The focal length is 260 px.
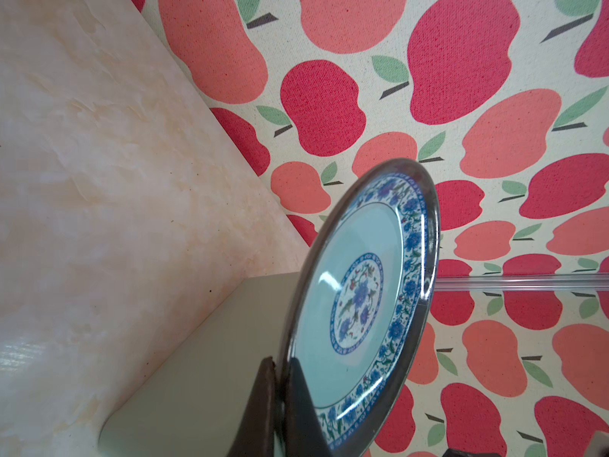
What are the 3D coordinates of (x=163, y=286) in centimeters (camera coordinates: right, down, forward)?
(-19.2, 7.3, 32.7)

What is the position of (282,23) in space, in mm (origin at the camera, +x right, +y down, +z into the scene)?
(-32, -272, 354)

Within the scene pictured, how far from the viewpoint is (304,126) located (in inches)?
19.34

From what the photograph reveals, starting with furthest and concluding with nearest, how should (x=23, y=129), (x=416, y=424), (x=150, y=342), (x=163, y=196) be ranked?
(x=416, y=424), (x=163, y=196), (x=150, y=342), (x=23, y=129)

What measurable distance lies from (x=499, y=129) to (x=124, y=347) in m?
0.651

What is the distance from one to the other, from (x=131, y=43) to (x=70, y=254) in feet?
0.890

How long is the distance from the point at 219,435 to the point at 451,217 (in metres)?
0.683

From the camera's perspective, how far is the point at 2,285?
189mm

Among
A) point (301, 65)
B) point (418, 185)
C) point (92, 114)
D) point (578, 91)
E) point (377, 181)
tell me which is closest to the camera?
point (377, 181)

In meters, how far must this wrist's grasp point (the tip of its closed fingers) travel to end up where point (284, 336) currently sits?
0.017

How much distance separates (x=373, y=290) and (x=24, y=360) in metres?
0.294

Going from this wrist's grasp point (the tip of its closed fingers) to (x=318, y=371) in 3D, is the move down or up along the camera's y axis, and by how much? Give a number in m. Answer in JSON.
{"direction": "down", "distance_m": 0.018}

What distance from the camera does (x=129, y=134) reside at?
303 millimetres

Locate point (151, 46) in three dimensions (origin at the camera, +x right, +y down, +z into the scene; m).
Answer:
(-0.223, -0.248, 0.345)

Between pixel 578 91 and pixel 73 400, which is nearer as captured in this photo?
pixel 73 400

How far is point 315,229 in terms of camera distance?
0.776 m

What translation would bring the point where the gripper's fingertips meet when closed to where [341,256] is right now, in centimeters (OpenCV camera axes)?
(2.7, -3.7, 2.9)

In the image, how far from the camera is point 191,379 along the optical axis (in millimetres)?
275

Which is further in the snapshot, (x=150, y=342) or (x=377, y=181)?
(x=150, y=342)

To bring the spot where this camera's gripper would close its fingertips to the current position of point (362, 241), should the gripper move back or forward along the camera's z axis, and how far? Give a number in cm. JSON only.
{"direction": "forward", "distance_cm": 4.1}

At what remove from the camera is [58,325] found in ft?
0.726

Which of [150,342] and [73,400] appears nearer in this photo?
[73,400]

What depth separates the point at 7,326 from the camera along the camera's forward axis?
189mm

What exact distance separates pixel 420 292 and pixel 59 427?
13.13 inches

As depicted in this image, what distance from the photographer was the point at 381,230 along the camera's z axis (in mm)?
149

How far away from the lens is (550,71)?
0.401 m

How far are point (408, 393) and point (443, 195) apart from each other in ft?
1.896
